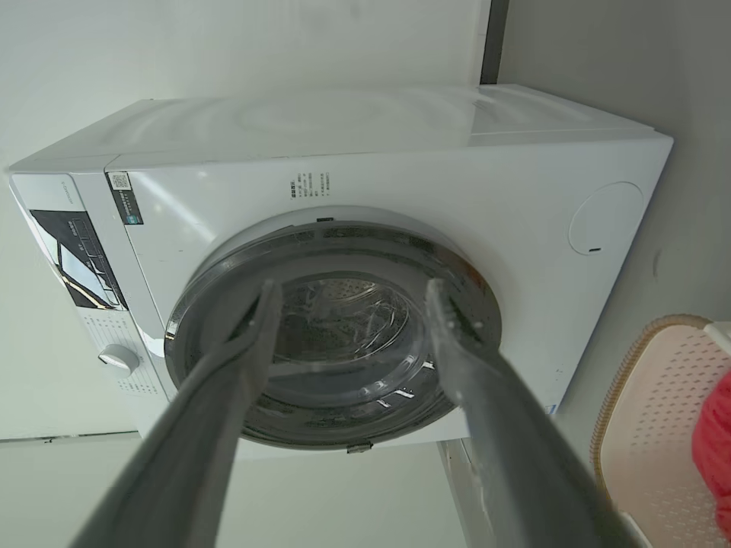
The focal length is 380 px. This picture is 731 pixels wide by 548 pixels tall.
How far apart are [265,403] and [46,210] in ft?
1.39

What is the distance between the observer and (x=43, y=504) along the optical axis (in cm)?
132.3

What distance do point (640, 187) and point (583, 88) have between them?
0.891 feet

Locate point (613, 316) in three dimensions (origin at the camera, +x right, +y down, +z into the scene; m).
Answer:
(0.434, 0.074, 0.674)

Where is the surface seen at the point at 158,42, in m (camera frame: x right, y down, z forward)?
(-0.475, -0.533, 0.825)

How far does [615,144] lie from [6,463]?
2240 mm

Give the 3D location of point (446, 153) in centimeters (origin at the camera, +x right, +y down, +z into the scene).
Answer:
(9.6, -14.4, 45.2)

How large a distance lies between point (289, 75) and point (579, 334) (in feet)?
2.80

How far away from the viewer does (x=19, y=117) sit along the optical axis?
85.6cm

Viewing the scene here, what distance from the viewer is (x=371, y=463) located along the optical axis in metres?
1.50

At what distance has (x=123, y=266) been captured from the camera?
1.568 feet

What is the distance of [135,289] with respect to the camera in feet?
1.63

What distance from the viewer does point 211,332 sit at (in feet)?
1.57

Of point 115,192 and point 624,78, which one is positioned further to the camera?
point 624,78

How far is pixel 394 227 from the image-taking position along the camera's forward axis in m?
0.45

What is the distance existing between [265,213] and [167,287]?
175mm

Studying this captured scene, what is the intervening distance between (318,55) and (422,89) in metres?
0.27

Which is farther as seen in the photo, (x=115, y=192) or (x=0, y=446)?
(x=0, y=446)

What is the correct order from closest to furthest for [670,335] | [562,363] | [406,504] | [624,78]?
[670,335], [624,78], [562,363], [406,504]

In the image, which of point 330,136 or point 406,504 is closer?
point 330,136

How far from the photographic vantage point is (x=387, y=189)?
18.36 inches

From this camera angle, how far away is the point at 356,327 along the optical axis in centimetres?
64.9

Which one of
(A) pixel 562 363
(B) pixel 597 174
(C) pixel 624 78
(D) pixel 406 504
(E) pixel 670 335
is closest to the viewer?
(E) pixel 670 335
